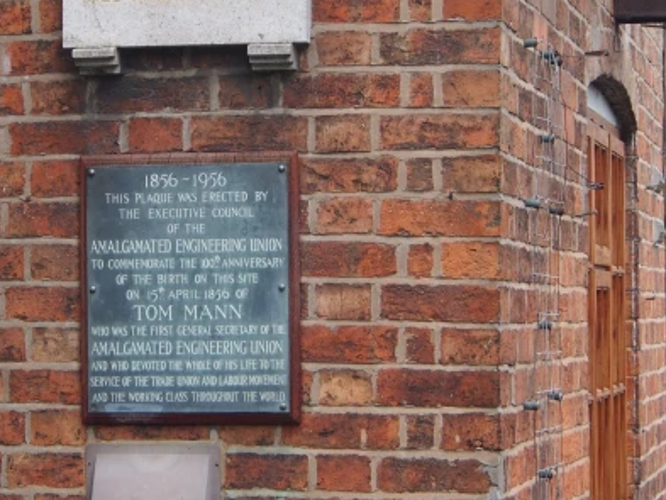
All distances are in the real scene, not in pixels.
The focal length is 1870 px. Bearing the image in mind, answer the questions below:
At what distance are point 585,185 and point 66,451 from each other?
2129 mm

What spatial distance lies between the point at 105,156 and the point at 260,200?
0.40 m

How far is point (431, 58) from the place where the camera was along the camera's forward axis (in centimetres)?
441

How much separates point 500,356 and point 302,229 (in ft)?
1.81

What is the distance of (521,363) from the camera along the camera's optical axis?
182 inches

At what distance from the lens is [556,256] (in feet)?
17.4

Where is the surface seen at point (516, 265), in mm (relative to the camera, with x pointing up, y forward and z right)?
(-37, 4580, 444)

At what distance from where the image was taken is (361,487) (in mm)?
4386

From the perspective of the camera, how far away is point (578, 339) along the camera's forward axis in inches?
225

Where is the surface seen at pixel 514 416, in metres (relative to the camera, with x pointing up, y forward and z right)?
(-0.40, 4.53, 0.44)

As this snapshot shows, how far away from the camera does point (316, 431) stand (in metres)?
4.40

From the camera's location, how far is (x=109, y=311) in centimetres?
446

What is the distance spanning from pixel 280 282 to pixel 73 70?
73cm

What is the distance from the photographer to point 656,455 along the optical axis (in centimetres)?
768

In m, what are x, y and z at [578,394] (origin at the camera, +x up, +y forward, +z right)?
(-0.44, 5.71, 0.74)

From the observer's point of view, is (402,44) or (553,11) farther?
(553,11)

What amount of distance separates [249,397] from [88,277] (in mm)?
486

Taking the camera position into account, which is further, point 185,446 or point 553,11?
point 553,11

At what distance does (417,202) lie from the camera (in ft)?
14.4

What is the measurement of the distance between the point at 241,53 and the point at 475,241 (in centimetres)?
71

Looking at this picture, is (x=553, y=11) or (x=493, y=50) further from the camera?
(x=553, y=11)
